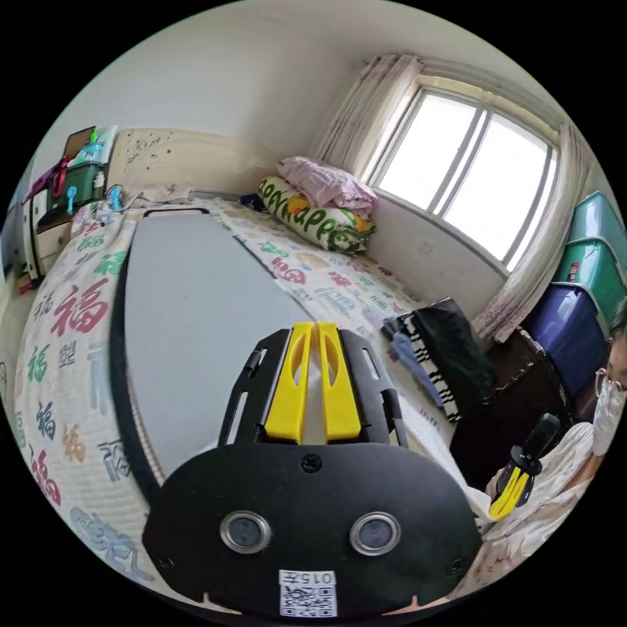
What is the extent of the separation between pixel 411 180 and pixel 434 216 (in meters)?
0.53

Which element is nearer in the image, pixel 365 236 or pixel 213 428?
pixel 213 428

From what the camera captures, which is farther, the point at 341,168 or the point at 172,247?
the point at 341,168

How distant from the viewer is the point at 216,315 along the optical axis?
1.415 feet

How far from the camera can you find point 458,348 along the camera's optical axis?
54.0 cm

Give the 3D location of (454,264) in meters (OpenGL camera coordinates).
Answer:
(1.088, 0.424, -1.144)

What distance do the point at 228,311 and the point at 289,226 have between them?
3.849ft

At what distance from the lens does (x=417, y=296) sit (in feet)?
4.48

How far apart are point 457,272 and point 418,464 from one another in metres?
1.59

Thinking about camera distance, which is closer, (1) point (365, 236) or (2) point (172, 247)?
(2) point (172, 247)

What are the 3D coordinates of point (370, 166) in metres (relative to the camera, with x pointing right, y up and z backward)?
(0.567, 1.562, -1.431)

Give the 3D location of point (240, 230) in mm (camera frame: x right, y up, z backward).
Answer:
(-457, 543, -986)

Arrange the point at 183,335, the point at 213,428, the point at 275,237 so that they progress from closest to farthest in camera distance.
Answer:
1. the point at 213,428
2. the point at 183,335
3. the point at 275,237

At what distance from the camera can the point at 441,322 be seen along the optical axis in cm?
58.0

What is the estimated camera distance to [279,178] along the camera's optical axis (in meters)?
1.44

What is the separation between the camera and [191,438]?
220 millimetres

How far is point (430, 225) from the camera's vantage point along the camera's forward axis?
1.20m

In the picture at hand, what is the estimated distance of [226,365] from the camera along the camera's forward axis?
0.35m

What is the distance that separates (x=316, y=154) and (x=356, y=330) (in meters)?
2.14

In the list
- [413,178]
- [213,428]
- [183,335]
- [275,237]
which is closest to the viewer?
[213,428]

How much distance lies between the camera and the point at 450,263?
1.17 m

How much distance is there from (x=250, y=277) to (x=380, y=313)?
0.61 meters

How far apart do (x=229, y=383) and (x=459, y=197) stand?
2.08 meters
